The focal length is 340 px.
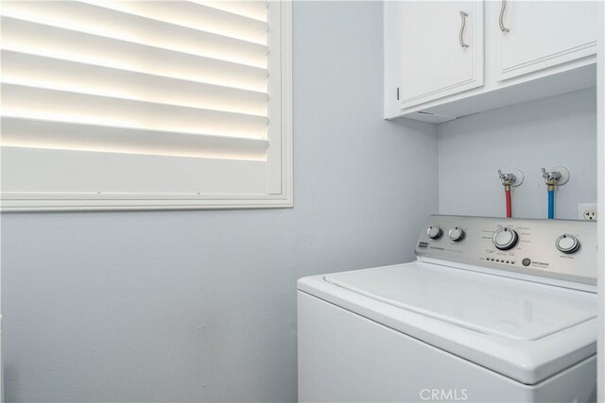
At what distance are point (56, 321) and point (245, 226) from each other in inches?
21.9

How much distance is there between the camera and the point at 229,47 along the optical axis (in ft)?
3.64

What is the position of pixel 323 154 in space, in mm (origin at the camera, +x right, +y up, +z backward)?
(80, 177, -1292)

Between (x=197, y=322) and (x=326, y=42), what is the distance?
108 centimetres

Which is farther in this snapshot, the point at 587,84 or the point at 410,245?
the point at 410,245

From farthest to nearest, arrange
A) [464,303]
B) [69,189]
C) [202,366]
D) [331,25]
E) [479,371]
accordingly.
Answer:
[331,25] > [202,366] > [69,189] > [464,303] > [479,371]

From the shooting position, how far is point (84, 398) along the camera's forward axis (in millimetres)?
907

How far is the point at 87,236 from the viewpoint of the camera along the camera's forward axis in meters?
0.92

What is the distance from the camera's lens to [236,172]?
1.12 metres

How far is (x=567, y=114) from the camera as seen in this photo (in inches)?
46.0

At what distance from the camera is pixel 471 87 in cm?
112

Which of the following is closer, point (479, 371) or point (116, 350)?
point (479, 371)

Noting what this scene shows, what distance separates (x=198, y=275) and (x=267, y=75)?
2.27 feet

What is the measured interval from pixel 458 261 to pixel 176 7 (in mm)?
1173

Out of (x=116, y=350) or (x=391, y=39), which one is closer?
(x=116, y=350)

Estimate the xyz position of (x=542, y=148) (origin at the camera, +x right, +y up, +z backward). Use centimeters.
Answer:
(86, 19, -124)

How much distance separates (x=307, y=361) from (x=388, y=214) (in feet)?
2.34

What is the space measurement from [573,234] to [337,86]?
2.89 feet

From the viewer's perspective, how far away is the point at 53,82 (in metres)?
0.89

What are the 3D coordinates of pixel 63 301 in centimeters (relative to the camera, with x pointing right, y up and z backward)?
(-61, -26, -89)

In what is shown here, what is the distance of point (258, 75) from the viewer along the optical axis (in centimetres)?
115

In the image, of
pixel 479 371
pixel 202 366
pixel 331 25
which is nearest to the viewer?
pixel 479 371

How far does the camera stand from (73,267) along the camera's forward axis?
0.90m
